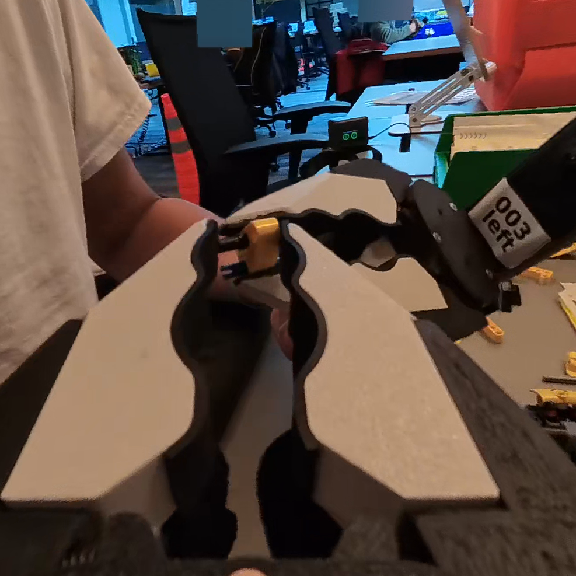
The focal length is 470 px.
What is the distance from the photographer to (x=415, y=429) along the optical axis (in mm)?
75

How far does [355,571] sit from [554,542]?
0.087ft

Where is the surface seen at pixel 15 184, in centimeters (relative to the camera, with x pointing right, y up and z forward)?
(-16.7, 6.4, 27.3)

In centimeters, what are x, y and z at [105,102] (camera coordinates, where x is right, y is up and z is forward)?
(-13.9, 14.1, 34.4)

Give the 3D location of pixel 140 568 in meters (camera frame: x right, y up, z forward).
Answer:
(-0.017, -0.031, 0.052)

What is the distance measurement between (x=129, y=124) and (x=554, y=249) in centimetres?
30.7

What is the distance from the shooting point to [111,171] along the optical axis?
388 millimetres

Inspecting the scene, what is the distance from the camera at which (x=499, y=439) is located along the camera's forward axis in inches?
2.91

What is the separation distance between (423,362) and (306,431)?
1.06 inches

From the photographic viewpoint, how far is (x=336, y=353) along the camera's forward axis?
0.09 m

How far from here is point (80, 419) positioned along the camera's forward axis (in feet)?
0.24

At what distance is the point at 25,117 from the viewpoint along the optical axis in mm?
274

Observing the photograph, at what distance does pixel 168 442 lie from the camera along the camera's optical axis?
0.07m

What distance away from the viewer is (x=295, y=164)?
1544mm

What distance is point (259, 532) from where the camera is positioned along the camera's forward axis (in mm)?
253
